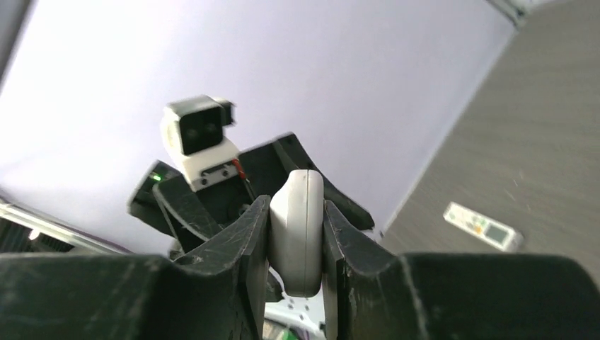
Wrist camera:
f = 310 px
- z offset the spot at [177, 43] from the spot at [552, 157] (cm): 20.7
- farther item, the spot at [349, 115] vs the spot at [585, 143]: spot at [349, 115]
- the spot at [548, 20] distance from viewpoint (cm): 62.8
- distance from camera to the spot at [190, 20] (cm): 67.0
- camera-to-spot at [186, 16] distance (cm): 66.7
- the spot at [552, 157] distance from the spot at [548, 20] (cm): 35.1
- Euclidean distance the spot at [177, 43] to the spot at [186, 16] (cm): 6.1
- distance between the spot at [190, 20] and the spot at [585, 143] (cm): 75.5
